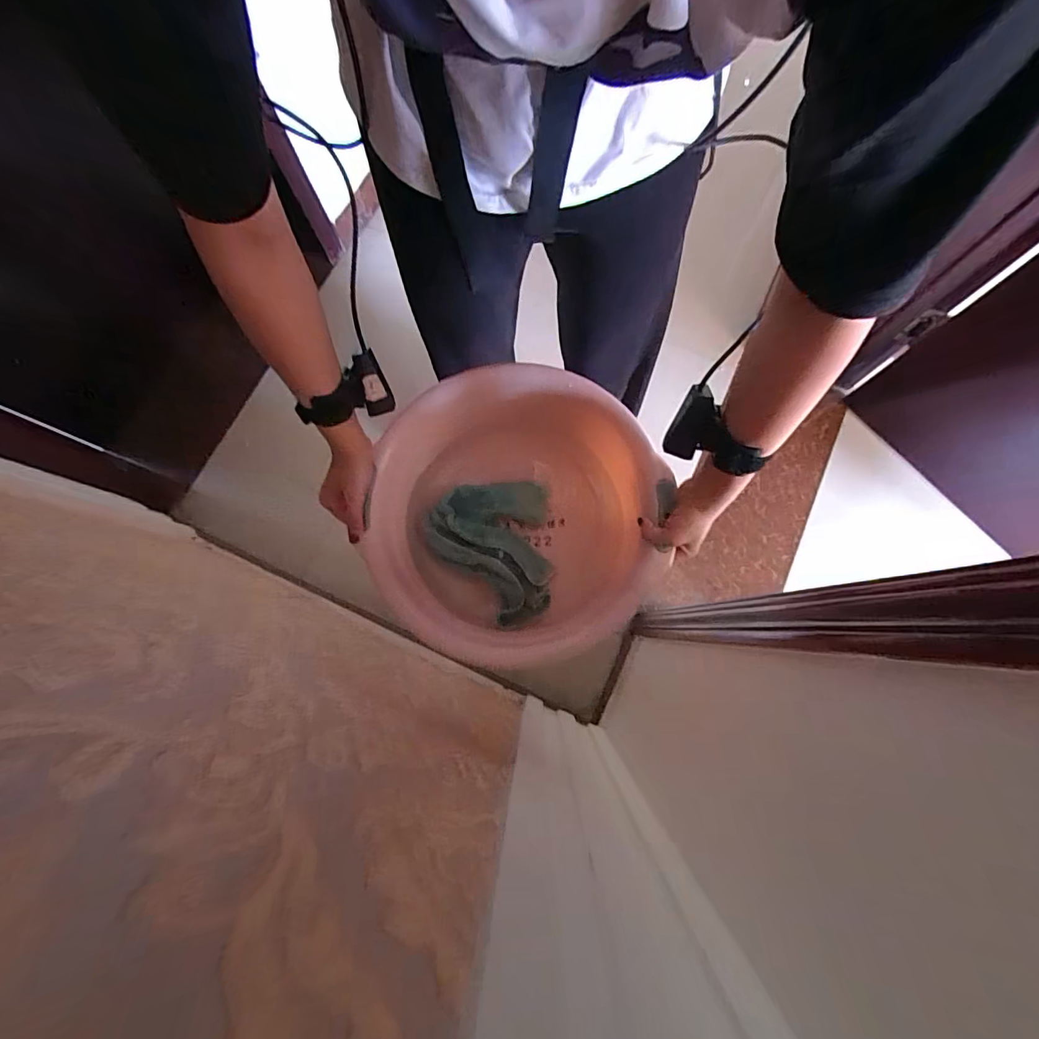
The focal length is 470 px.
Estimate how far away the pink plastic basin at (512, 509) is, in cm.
61.9
